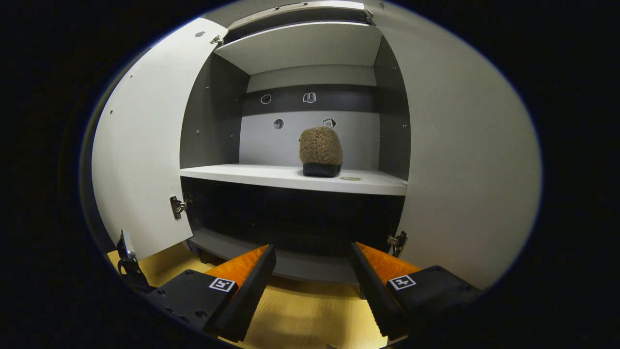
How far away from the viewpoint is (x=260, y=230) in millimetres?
400

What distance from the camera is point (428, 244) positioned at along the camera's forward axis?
0.110m

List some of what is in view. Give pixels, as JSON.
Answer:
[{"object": "shoe cabinet", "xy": [310, 43]}]

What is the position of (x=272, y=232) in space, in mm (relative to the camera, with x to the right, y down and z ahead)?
(-105, 167, 395)

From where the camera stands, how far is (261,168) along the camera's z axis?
1.152 ft

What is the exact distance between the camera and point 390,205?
256mm

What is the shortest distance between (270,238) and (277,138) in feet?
1.145

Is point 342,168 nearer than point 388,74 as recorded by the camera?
No

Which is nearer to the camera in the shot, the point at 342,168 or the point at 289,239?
the point at 289,239

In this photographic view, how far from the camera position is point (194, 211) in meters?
0.320

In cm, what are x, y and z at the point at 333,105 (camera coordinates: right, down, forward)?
(7.2, -26.5, 43.7)

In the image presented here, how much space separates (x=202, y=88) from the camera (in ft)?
0.903

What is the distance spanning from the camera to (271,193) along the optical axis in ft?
1.656

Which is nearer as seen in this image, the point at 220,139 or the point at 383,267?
the point at 383,267

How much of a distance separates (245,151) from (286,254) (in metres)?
0.418

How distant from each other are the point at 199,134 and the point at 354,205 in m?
0.511

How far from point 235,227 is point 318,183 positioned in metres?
0.334

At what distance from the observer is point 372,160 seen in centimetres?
44.3
